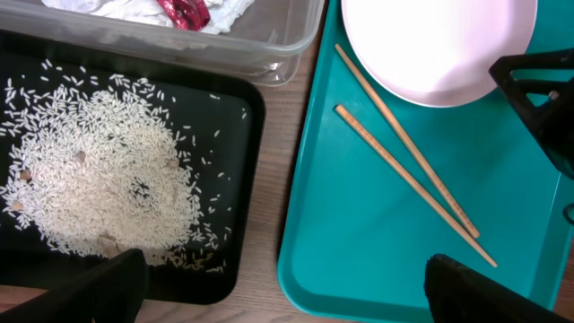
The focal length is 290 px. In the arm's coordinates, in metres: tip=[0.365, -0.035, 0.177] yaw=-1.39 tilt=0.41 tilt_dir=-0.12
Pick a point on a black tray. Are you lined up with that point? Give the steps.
Black tray: at (34, 267)
Where the gripper would land: (261, 184)
Error right in the picture ≈ -0.196 m
Error up in the picture ≈ -0.070 m
Picture right, in the arm's axes = (cos(yaw), sin(yaw)) = (cos(-1.39), sin(-1.39)) = (0.180, -0.984)
Picture up, in the arm's axes = (-sin(yaw), cos(yaw)) = (0.984, 0.180)
Move = error right × picture right + error up × picture up = -0.196 × (0.180, -0.984) + (-0.070) × (0.984, 0.180) = (-0.104, 0.180) m
New position = tip + move = (0.365, -0.035) + (-0.104, 0.180) = (0.261, 0.145) m
Length of the move = √((-0.104)² + 0.180²) = 0.208 m
Lined up (within 0.02 m)? 0.208 ≥ 0.02, so no
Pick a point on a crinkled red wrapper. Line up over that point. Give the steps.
Crinkled red wrapper: at (188, 13)
Where the gripper would land: (261, 184)
Error right in the picture ≈ -0.059 m
Error up in the picture ≈ 0.140 m
Picture right, in the arm's axes = (cos(yaw), sin(yaw)) = (cos(-1.39), sin(-1.39)) = (0.180, -0.984)
Picture up, in the arm's axes = (-sin(yaw), cos(yaw)) = (0.984, 0.180)
Move = error right × picture right + error up × picture up = -0.059 × (0.180, -0.984) + 0.140 × (0.984, 0.180) = (0.127, 0.083) m
New position = tip + move = (0.365, -0.035) + (0.127, 0.083) = (0.492, 0.048) m
Length of the move = √(0.127² + 0.083²) = 0.152 m
Lined up before the move (within 0.02 m)? 0.152 ≥ 0.02, so no
